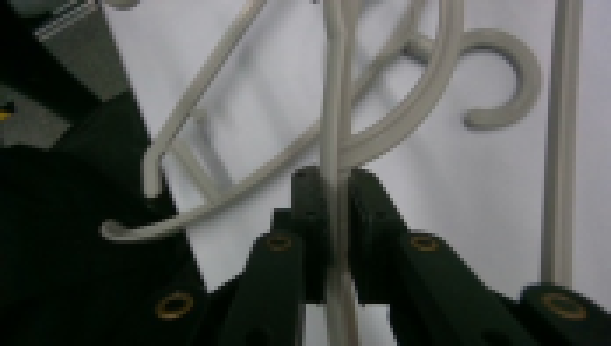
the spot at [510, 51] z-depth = 192 millimetres
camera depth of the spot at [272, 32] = 226 millimetres
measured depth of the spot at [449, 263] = 61 millimetres
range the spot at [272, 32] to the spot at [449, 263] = 210 millimetres
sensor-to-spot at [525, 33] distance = 196 millimetres
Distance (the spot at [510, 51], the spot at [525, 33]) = 18 millimetres
